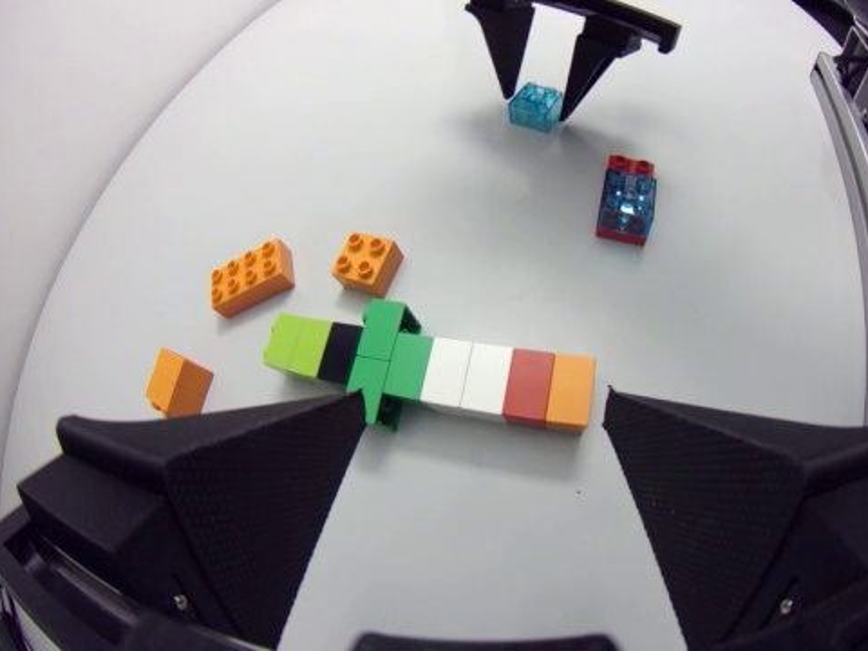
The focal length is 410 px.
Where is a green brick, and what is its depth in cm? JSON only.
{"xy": [415, 344], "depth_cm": 19.4}
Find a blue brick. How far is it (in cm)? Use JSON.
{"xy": [534, 105], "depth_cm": 27.6}
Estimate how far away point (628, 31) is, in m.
0.198
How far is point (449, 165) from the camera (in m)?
0.284
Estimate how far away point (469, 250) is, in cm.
25.0
